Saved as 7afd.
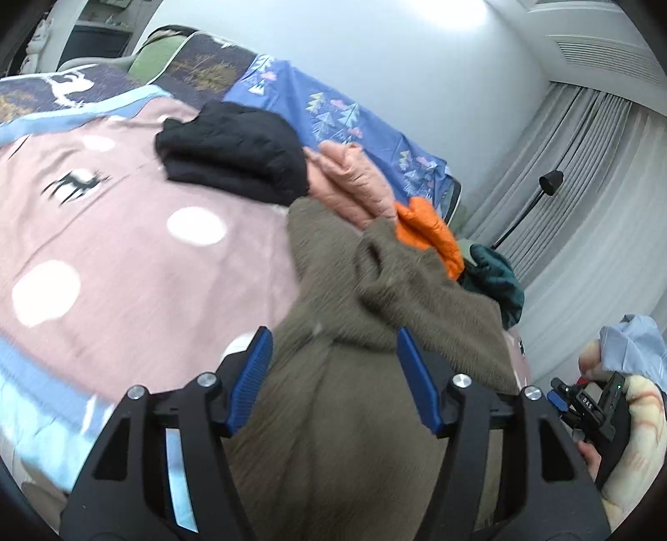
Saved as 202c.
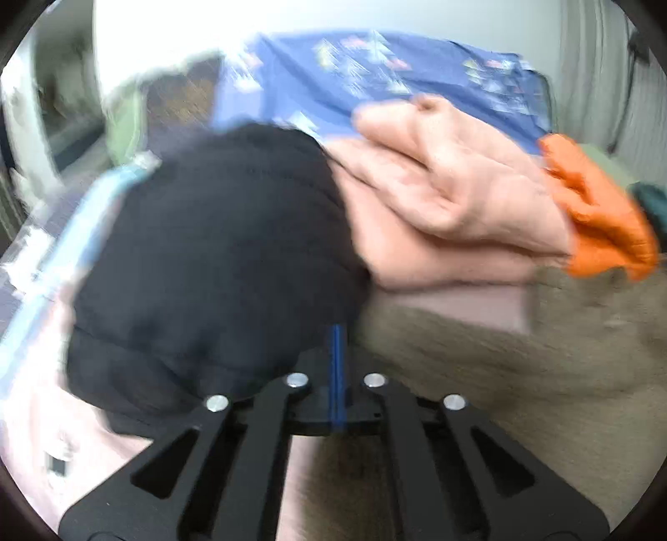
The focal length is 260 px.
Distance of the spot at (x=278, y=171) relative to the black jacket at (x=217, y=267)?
approx. 9.3 cm
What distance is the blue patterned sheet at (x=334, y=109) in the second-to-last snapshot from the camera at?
approx. 118.6 cm
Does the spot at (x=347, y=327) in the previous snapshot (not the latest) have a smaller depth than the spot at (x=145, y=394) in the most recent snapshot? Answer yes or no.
no
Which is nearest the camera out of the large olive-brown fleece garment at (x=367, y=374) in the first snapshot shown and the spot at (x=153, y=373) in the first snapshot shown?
the spot at (x=153, y=373) in the first snapshot shown
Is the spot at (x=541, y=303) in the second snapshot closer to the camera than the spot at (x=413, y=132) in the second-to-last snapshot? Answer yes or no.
yes
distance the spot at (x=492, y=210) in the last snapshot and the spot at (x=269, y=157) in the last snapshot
approx. 17.4 cm
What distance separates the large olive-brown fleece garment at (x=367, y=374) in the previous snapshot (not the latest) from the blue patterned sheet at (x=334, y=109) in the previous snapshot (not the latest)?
approx. 135.6 cm
